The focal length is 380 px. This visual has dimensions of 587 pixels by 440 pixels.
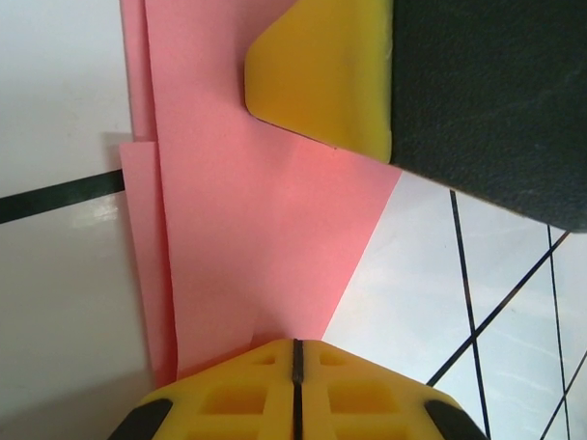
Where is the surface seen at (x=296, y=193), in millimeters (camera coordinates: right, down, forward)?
(1, -7, 99)

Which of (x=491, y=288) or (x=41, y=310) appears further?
(x=491, y=288)

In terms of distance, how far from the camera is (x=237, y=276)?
8.9 centimetres

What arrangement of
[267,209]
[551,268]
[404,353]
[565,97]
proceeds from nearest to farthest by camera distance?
1. [565,97]
2. [267,209]
3. [404,353]
4. [551,268]

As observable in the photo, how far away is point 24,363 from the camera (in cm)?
6.3

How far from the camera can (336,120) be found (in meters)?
0.07

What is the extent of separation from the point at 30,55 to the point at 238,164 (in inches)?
1.68

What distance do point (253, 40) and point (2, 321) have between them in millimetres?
75

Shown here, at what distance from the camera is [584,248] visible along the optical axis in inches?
10.57

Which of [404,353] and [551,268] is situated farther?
[551,268]

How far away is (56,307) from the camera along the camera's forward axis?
6.6 cm

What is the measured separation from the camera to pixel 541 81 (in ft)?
0.18

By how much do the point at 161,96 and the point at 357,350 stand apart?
89mm

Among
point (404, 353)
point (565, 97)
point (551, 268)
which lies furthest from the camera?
point (551, 268)

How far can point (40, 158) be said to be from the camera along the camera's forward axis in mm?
64

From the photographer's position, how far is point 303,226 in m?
0.10

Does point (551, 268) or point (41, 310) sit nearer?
point (41, 310)

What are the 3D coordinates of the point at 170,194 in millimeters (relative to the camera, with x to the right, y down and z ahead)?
(-25, -5, 78)

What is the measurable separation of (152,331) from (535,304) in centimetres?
21.2

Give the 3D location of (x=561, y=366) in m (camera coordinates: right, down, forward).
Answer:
(0.171, 0.093, 0.241)

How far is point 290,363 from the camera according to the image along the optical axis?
0.255 feet

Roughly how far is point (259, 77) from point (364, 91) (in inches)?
1.13

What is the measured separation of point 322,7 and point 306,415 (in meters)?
0.07
